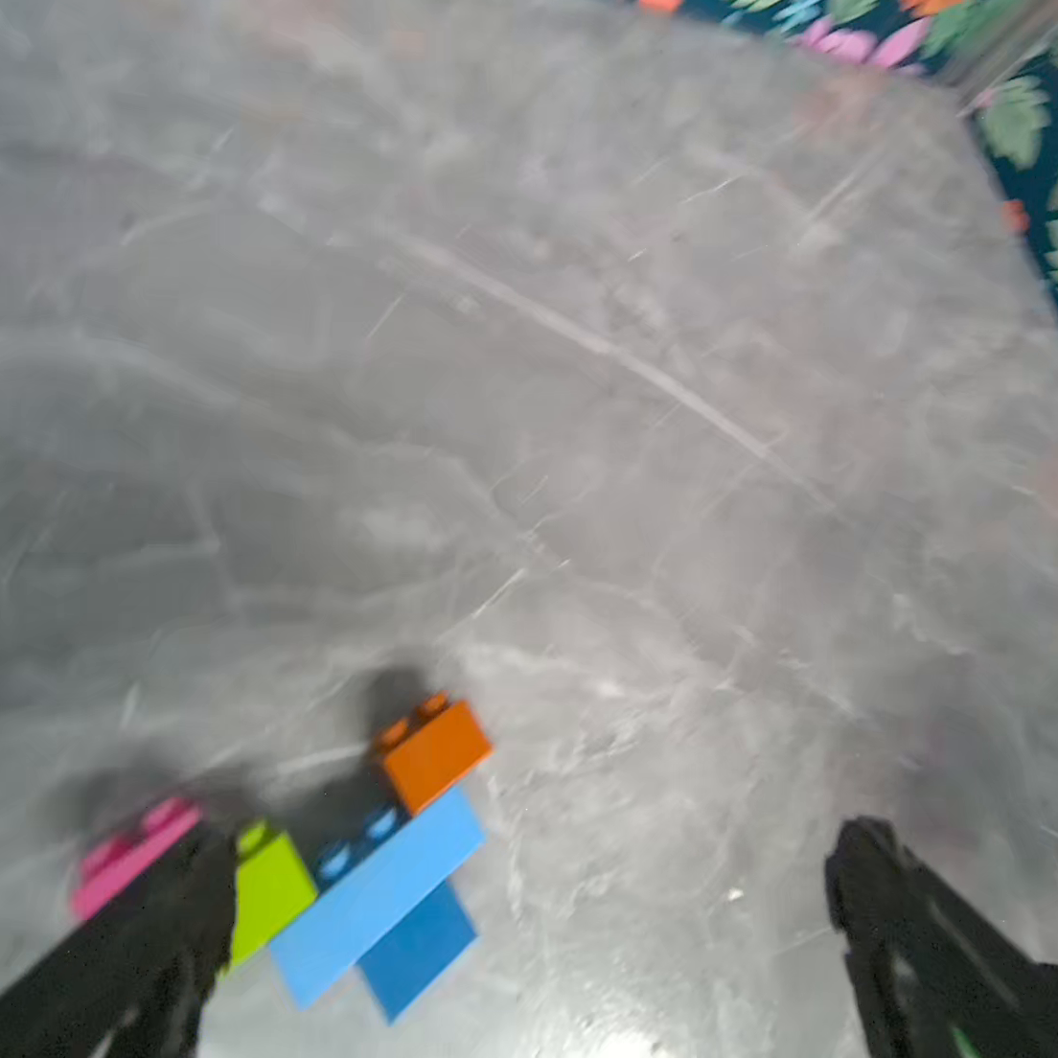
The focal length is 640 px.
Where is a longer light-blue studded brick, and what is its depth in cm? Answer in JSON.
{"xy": [319, 948], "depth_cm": 18.1}
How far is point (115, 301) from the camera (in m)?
0.24
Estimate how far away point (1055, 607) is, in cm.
41.1
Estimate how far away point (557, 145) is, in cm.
36.7
